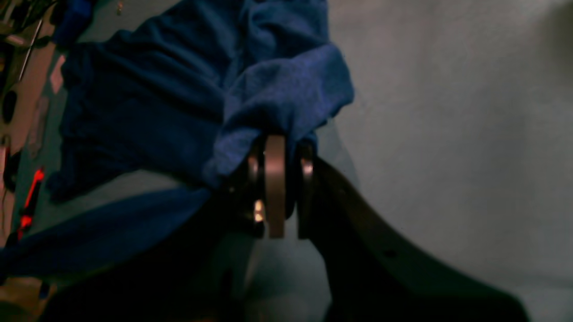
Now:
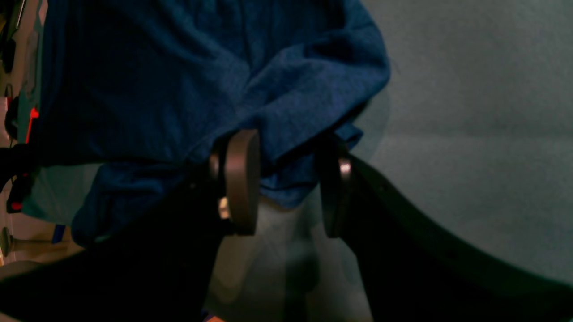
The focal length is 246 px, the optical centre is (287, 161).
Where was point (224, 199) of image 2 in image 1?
on the gripper
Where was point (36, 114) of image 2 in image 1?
[41, 175]
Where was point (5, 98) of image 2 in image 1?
[4, 149]
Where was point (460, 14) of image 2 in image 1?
[412, 182]
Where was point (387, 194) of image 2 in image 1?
on the gripper
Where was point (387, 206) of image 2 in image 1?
on the gripper
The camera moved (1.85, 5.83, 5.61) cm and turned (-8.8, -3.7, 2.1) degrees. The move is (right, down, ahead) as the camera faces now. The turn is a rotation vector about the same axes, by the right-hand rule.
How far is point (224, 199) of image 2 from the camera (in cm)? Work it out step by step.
Match in image 1: it moves with the camera, so can't triangulate
Estimated depth ~ 8.6 cm
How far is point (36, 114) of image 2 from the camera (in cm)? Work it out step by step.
Match in image 1: (41, 175)
Lens distortion: small
Corrected for the turn = (41, 175) rotated by (8.8, 3.7, -2.1) degrees = (71, 146)
Parallax in x = 71 - 36 = 35 px
Pixels from centre = 71 - 287 = -216 px
Depth = (focal length * move right - pixels from centre * move ahead) / parallax = (246 * 1.85 - (-216) * 5.61) / 35 = (455.1 - (-1211.76)) / 35 = 1666.86 / 35 = 47.6 cm
